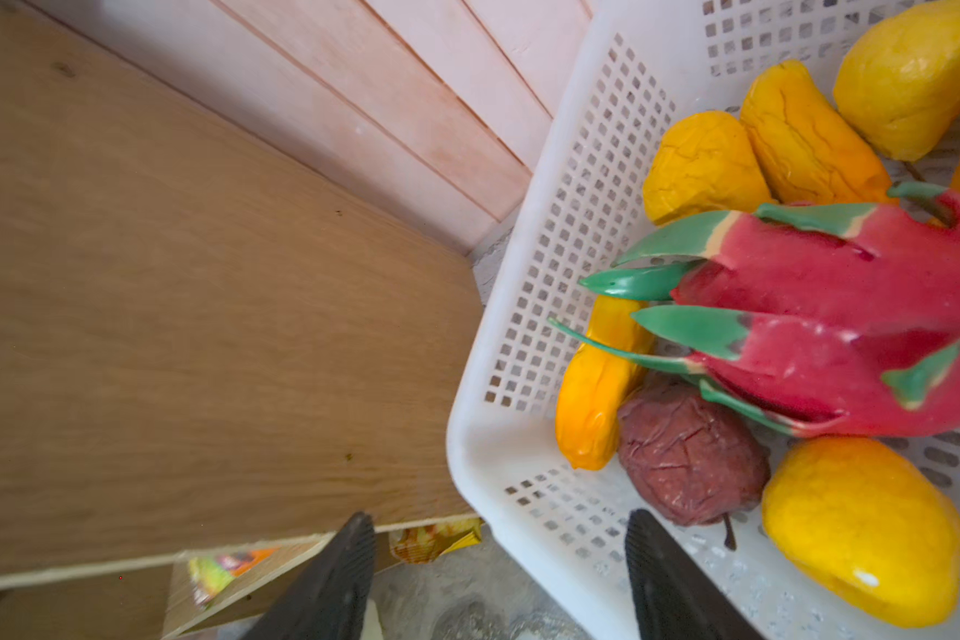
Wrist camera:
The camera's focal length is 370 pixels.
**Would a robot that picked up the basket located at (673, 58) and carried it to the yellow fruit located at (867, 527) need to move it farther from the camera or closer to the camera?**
closer

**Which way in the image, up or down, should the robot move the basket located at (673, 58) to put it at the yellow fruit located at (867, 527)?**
down

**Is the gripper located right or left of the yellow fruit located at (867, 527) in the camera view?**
left

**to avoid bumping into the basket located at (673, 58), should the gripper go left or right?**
left

